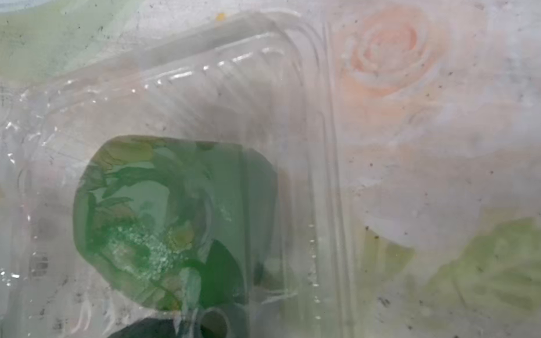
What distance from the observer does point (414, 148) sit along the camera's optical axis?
157 mm

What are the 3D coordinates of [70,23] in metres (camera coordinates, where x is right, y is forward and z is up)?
(-0.129, 0.251, 0.086)

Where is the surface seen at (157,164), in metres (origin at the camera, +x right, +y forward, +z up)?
(-0.040, 0.139, 0.001)

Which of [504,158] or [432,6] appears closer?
[504,158]

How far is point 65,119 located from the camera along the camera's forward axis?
0.773ft

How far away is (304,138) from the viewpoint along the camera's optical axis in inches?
6.90

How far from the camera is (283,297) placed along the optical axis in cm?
16.5

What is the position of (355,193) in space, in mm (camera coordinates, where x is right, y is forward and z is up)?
(35, 162, -10)

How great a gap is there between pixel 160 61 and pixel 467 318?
184 millimetres

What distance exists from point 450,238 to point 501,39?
2.87 inches

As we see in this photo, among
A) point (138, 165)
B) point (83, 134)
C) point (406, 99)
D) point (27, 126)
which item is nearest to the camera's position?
point (138, 165)

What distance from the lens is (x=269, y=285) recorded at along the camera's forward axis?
16.8cm

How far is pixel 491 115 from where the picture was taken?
0.489 feet

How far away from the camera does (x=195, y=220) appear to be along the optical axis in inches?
5.20

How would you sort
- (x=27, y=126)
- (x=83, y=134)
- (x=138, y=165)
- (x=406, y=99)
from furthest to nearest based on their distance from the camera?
(x=27, y=126) → (x=83, y=134) → (x=406, y=99) → (x=138, y=165)

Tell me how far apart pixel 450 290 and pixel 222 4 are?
16.4cm

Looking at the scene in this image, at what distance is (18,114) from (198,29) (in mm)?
139

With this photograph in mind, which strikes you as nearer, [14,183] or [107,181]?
[107,181]

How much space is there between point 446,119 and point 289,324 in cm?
9.9

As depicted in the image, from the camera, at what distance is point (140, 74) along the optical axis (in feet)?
0.718

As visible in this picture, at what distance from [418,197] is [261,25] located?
106 millimetres

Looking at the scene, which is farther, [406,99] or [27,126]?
[27,126]

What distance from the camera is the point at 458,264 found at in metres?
0.143
